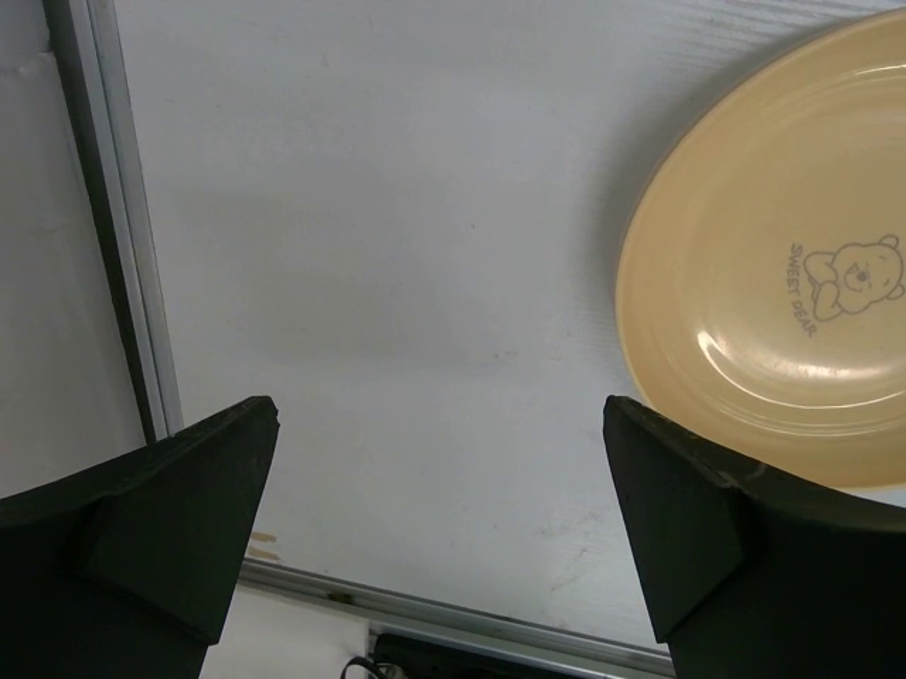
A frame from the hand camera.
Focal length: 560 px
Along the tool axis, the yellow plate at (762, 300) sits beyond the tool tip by 9 cm.
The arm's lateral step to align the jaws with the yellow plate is 14 cm right.
